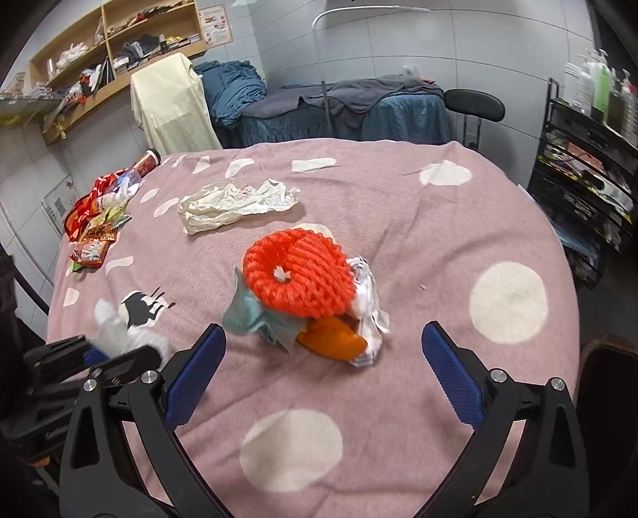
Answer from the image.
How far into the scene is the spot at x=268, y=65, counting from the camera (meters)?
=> 2.103 meters from the camera.
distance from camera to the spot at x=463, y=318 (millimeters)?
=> 150 millimeters or so.
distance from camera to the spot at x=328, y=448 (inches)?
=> Close to 4.6 inches.
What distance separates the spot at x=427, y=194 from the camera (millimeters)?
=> Close to 231 millimeters.
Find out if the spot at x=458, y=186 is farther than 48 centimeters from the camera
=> nope
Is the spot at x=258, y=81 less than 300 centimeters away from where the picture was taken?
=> yep
